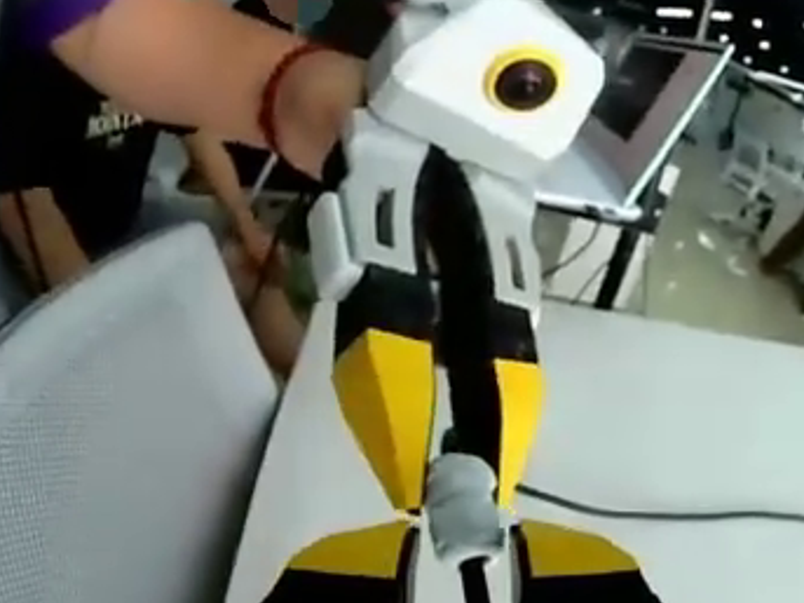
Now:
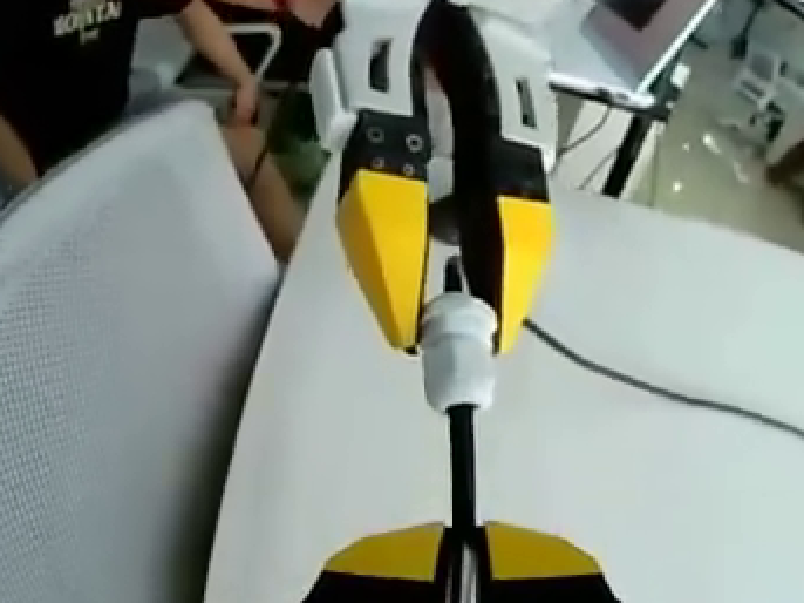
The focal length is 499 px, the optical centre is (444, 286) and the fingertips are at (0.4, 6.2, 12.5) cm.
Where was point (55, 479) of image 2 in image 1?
[60, 581]
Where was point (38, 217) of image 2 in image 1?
[44, 334]
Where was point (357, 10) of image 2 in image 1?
[362, 155]
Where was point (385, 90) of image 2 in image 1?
[390, 245]
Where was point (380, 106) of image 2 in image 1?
[386, 262]
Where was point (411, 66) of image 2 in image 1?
[413, 221]
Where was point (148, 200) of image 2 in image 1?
[151, 324]
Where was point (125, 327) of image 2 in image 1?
[128, 444]
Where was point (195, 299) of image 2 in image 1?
[196, 419]
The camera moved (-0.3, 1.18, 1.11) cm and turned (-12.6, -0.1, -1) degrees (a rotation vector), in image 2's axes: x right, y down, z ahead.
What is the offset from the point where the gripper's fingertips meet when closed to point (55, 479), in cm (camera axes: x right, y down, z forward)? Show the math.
Same point in image 1: (60, 581)
Lens distortion: too large to triangulate
Estimated depth ≈ 17.5 cm
Right of the camera ≈ -19.1 cm
Down from the camera ≈ 9.5 cm
From the fingertips = (right, down, depth) − fingertips = (-19.1, 9.5, 17.5) − (0.4, 6.2, 12.5) = (-19.5, 3.3, 5.0) cm
If I closed now, would that point be between the fingertips? no
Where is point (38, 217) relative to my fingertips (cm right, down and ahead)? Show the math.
Same point in image 1: (44, 334)
Lens distortion: too large to triangulate
Estimated depth ≈ 18.9 cm
Right of the camera ≈ -20.6 cm
Down from the camera ≈ -3.5 cm
From the fingertips = (right, down, depth) − fingertips = (-20.6, -3.5, 18.9) − (0.4, 6.2, 12.5) = (-21.0, -9.7, 6.4) cm
If I closed now, would that point be between the fingertips? no
